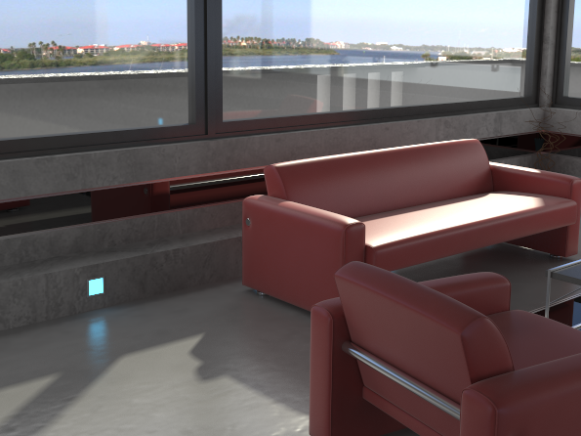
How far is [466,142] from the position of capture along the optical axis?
7.14 m

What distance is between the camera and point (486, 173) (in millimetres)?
7170

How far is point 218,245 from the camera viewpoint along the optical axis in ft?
20.3

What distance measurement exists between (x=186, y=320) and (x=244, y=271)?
0.67 metres

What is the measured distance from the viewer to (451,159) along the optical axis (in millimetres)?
6916

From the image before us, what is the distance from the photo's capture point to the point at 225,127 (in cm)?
655

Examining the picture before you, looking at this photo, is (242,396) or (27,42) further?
(27,42)

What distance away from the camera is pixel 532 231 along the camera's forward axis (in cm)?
628

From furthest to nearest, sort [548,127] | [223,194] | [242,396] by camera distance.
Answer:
[548,127]
[223,194]
[242,396]

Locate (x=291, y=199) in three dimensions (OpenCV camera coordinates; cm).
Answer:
(1, -12, 585)

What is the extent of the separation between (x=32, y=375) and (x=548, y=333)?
264cm

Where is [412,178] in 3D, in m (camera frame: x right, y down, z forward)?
(0.93, -0.30, 6.59)

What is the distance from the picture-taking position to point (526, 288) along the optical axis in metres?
6.14

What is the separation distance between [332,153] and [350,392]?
12.0 ft

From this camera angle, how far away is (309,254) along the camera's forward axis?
541cm

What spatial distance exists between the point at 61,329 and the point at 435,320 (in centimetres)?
296

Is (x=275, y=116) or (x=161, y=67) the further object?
(x=275, y=116)

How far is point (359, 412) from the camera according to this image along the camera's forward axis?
3.81m

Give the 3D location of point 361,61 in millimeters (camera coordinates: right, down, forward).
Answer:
(616, -1354, 7422)

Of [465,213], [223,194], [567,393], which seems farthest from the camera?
[223,194]

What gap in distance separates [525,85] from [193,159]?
14.1ft

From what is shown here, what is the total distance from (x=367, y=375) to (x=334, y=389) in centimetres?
15

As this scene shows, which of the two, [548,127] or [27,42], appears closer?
[27,42]
